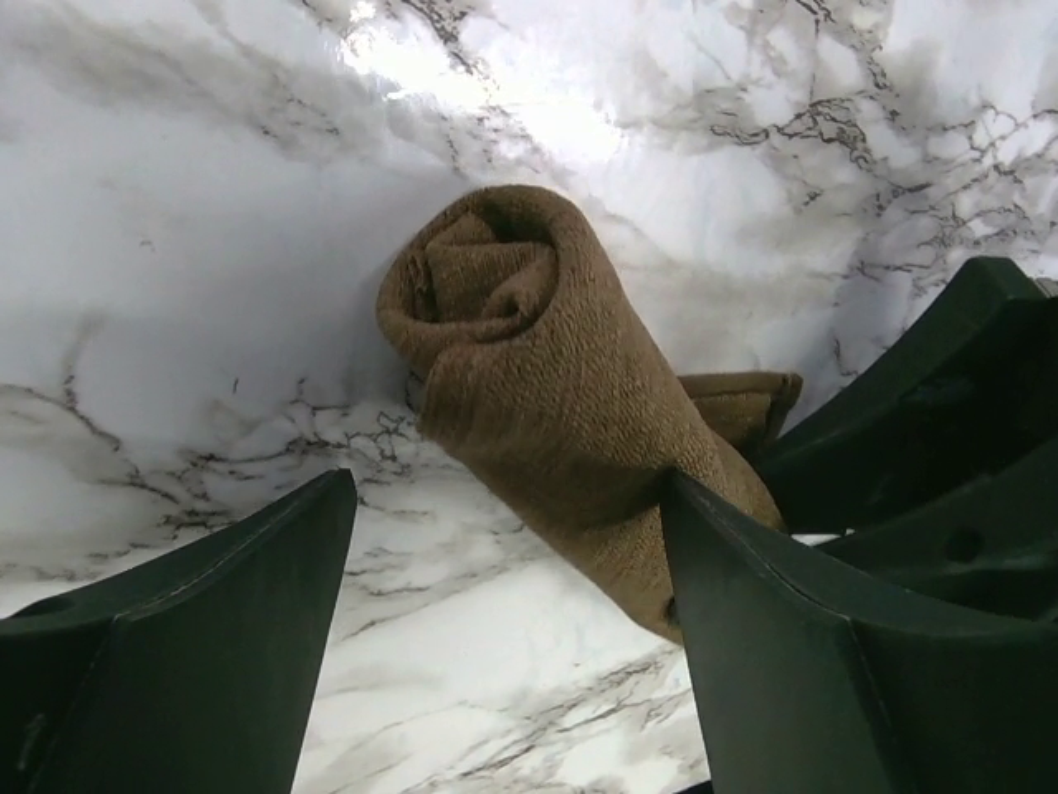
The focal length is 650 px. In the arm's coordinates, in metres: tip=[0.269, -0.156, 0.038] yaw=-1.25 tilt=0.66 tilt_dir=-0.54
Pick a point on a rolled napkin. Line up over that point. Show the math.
Rolled napkin: at (562, 416)
Spot straight below the gripper: (505, 486)
Error right in the image ≈ 0.005 m
Error up in the image ≈ 0.025 m
Image right, in the arm's axes = (cos(yaw), sin(yaw)) = (cos(-1.25), sin(-1.25)) = (0.315, -0.949)
Image up, in the arm's axes = (-sin(yaw), cos(yaw)) = (0.949, 0.315)
Move = error right × image right + error up × image up = 0.005 × (0.315, -0.949) + 0.025 × (0.949, 0.315) = (0.025, 0.003) m
Goal = tip + move = (0.269, -0.156) + (0.025, 0.003) = (0.294, -0.153) m
Length of the move = √(0.025² + 0.003²) = 0.025 m
Lined up before moving (within 0.02 m)? 0.025 ≥ 0.02, so no
